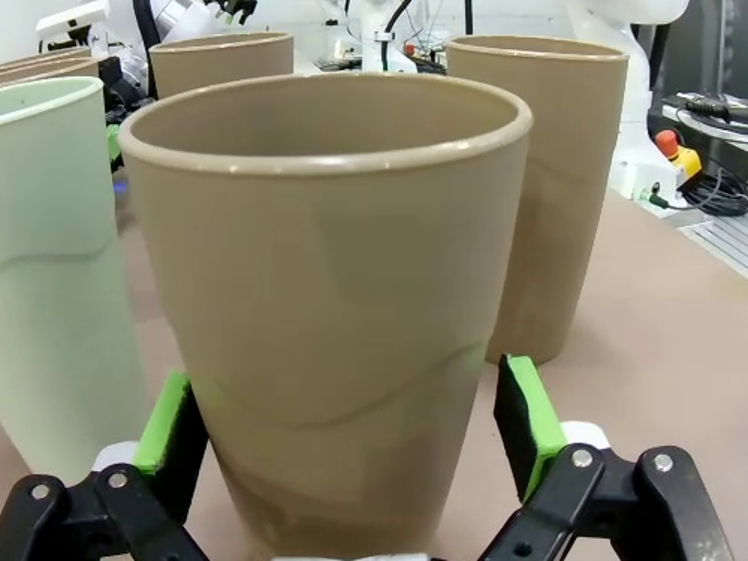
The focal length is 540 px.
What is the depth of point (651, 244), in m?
0.365
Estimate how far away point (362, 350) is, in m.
0.084
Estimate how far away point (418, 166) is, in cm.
6.9
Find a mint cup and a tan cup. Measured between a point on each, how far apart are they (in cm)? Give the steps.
Mint cup: pixel (8, 267), depth: about 15.1 cm
Tan cup: pixel (329, 296), depth: about 7.7 cm
Gap across the image: about 9.5 cm
Depth gap = 15.1 - 7.7 = 7.4 cm
Distance = sqrt(gap across the image^2 + depth gap^2) = sqrt(9.5^2 + 7.4^2) = 12.0 cm
